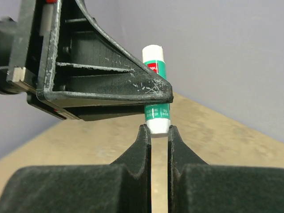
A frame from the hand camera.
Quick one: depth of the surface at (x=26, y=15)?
0.139 metres
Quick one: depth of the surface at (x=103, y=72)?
0.142 metres
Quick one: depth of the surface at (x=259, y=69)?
0.448 metres
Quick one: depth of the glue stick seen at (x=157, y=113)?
0.139 metres
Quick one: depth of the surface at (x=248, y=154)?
0.487 metres
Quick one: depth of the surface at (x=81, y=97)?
0.128 metres
